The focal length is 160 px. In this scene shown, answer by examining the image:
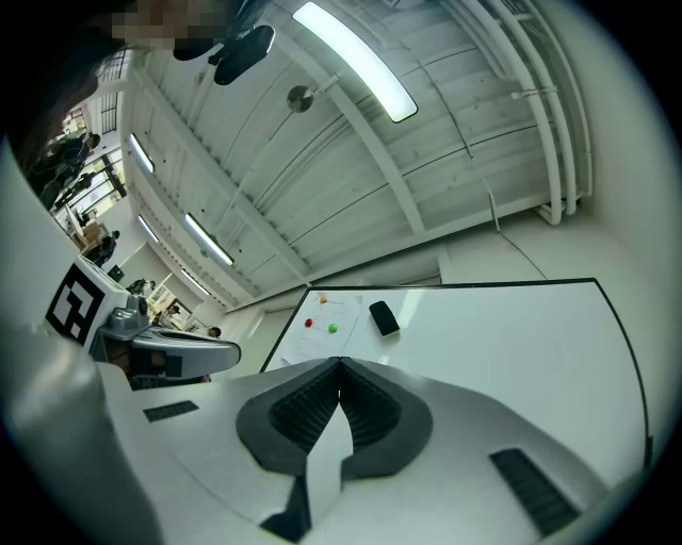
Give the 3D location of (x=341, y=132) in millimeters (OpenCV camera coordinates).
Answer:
(16, -1226, 1102)

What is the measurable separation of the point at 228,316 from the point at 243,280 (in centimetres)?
259.9

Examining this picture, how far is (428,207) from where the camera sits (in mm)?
1314

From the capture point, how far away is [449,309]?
1.334ft

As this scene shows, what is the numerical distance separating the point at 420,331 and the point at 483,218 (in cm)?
130.2

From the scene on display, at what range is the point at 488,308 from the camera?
353 millimetres

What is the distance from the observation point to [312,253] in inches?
87.55

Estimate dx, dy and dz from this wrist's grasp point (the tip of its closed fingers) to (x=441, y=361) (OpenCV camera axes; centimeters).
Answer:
(24.6, 14.6, 21.0)

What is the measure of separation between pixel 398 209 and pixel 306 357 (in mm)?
1478

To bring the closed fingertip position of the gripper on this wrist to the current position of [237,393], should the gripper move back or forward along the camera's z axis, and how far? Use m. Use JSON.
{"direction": "back", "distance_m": 0.051}

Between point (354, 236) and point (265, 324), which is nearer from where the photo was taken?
point (354, 236)

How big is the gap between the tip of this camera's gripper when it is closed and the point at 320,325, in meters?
0.448

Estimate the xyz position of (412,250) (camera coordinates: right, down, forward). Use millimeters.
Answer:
(739, -261, 1533)

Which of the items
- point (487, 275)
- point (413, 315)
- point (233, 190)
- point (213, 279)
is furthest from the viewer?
point (213, 279)

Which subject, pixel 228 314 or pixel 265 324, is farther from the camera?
pixel 228 314

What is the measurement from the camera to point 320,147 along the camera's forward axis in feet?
4.060

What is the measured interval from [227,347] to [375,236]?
5.725 feet

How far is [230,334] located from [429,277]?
4533 mm

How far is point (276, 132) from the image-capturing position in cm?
103.2

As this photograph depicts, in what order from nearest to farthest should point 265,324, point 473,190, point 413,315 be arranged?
point 413,315 < point 473,190 < point 265,324

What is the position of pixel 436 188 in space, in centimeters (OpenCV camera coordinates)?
(84.3, -76.6, 118.3)

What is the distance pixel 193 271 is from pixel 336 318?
18.274 feet

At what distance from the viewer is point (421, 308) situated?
0.447m

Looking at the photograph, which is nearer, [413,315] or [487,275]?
[413,315]

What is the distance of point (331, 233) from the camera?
188.9 cm

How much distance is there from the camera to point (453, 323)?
0.373 meters

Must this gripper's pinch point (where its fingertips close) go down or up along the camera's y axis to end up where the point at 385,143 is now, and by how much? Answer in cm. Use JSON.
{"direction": "up", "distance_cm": 115.0}
